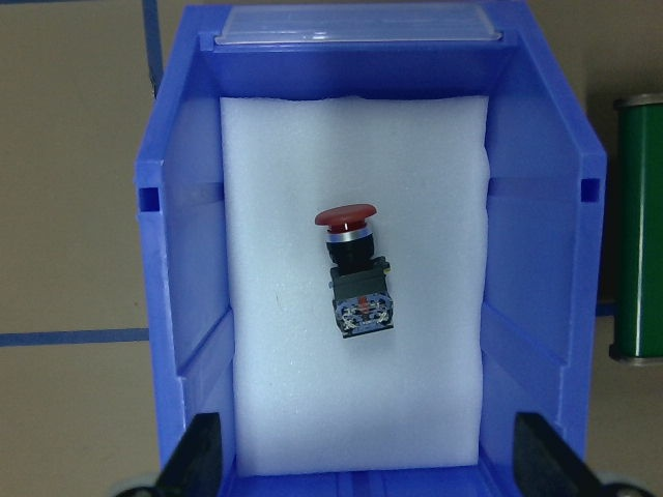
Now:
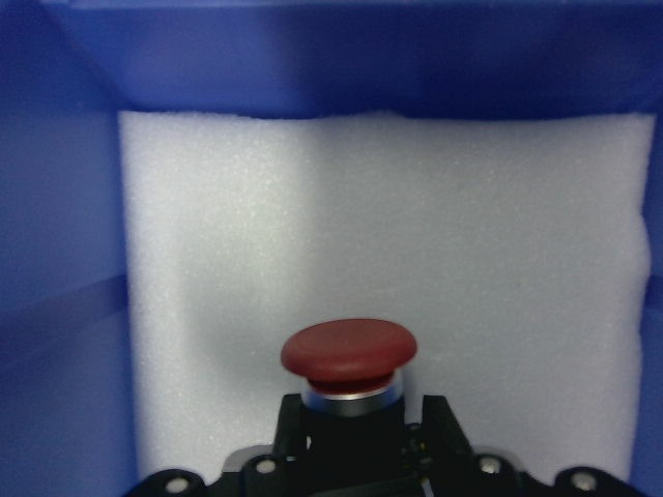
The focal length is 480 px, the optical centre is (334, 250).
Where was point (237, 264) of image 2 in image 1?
[281, 176]
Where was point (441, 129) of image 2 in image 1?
[383, 104]
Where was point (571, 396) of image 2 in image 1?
[452, 241]
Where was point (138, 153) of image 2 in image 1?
[229, 119]
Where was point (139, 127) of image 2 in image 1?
[231, 105]
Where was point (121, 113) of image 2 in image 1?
[222, 98]
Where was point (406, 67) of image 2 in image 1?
[363, 75]
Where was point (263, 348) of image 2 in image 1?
[294, 220]
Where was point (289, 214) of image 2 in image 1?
[307, 149]
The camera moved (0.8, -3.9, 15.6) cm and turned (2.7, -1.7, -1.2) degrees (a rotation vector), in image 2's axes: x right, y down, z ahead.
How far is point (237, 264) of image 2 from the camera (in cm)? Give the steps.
In image 1: (281, 176)
Lens distortion: small
Corrected for the turn = (281, 176) rotated by (-2.7, 1.7, 1.2) degrees = (297, 198)
Shift in y = 198 − 264 = -66 px
Pixels from centre = 198 − 250 = -52 px
Depth = (focal length × move down − pixels from centre × move ahead) ÷ shift = (480 × (-3.9) − (-52) × 15.6) ÷ (-66) = (-1872 − (-811.2)) ÷ (-66) = -1060.8 ÷ (-66) = 16.1 cm
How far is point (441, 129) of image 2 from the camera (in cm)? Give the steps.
In image 1: (383, 104)
Lens distortion: small
Corrected for the turn = (383, 104) rotated by (-2.7, 1.7, 1.2) degrees = (399, 129)
Shift in x = 399 − 441 = -42 px
Pixels from centre = 399 − 334 = 65 px
Depth = (focal length × move right − pixels from centre × move ahead) ÷ shift = (480 × 0.8 − 65 × 15.6) ÷ (-42) = (384 − 1014) ÷ (-42) = -630 ÷ (-42) = 15.0 cm
